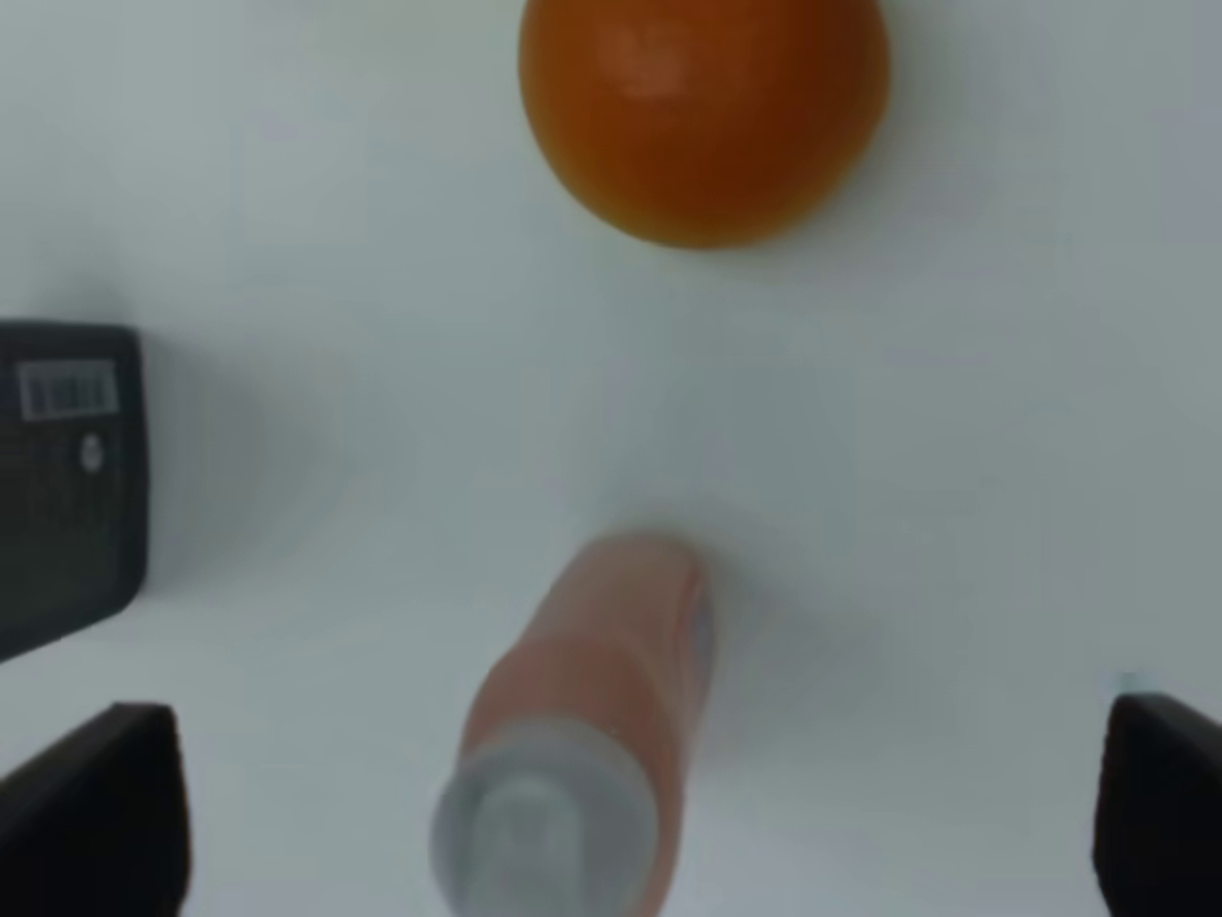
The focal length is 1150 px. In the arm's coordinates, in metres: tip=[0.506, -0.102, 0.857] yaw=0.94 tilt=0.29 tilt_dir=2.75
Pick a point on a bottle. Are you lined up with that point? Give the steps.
Bottle: pixel (558, 816)
Spot straight below the gripper: (671, 573)
Offset right in the picture ≈ -0.012 m
Offset up in the picture ≈ -0.014 m
Picture right, in the arm's axes = (cos(yaw), sin(yaw)) = (cos(0.94), sin(0.94)) = (0.590, 0.808)
Picture up, in the arm's axes = (-sin(yaw), cos(yaw)) = (-0.808, 0.590)
Move = offset right · picture right + offset up · picture up = -0.012 · (0.590, 0.808) + (-0.014) · (-0.808, 0.590) = (0.004, -0.018) m
Target = tip + move = (0.506, -0.102) + (0.004, -0.018) = (0.510, -0.120) m
Length of the move = √(0.004² + (-0.018)²) = 0.018 m
Lined up (within 0.02 m)? 0.018 < 0.02, so yes
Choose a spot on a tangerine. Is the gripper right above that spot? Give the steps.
Tangerine: pixel (697, 123)
Spot straight below the gripper: (671, 573)
Offset right in the picture ≈ 0.005 m
Offset up in the picture ≈ 0.079 m
Picture right, in the arm's axes = (cos(yaw), sin(yaw)) = (cos(0.94), sin(0.94)) = (0.590, 0.808)
Picture up, in the arm's axes = (-sin(yaw), cos(yaw)) = (-0.808, 0.590)
Move = offset right · picture right + offset up · picture up = 0.005 · (0.590, 0.808) + 0.079 · (-0.808, 0.590) = (-0.061, 0.051) m
Target = tip + move = (0.506, -0.102) + (-0.061, 0.051) = (0.445, -0.051) m
Length of the move = √((-0.061)² + 0.051²) = 0.080 m
Lined up (within 0.02 m)? 0.080 ≥ 0.02, so no
